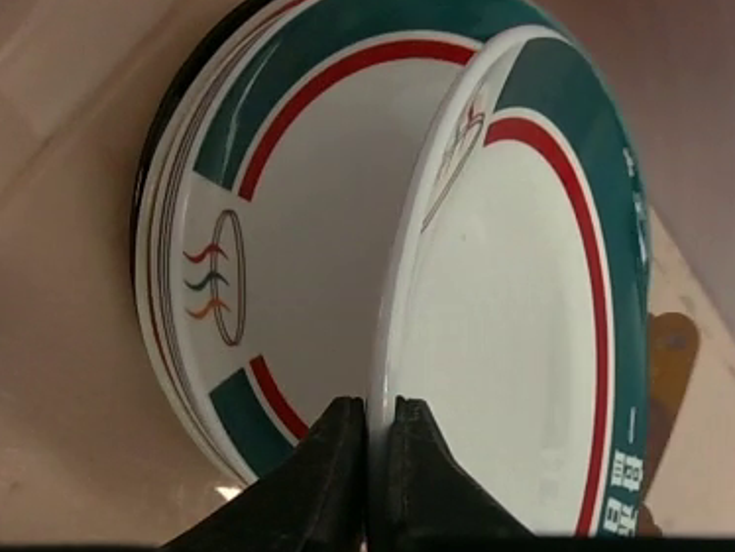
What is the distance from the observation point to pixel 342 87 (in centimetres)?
23.1

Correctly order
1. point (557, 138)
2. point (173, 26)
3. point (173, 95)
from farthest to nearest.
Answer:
point (173, 26), point (173, 95), point (557, 138)

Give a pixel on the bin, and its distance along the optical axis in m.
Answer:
(718,87), 0.304 m

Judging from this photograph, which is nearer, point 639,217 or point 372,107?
point 372,107

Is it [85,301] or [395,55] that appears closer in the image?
[395,55]

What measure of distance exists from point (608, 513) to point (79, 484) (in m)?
0.191

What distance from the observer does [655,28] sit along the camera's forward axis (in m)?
0.308

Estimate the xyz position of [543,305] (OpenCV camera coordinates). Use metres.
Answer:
(0.055, 0.009, 0.238)

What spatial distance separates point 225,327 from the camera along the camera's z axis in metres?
0.225

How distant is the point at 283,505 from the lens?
3.54 inches

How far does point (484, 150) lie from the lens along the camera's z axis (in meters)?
0.207

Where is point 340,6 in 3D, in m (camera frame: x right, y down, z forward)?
(-0.007, -0.078, 0.229)

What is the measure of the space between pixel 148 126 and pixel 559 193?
5.83 inches

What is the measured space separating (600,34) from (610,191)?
0.363 ft

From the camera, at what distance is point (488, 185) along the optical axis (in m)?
0.212

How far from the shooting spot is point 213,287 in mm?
223

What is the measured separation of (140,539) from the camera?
0.946 feet

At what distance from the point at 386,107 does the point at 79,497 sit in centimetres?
17.6
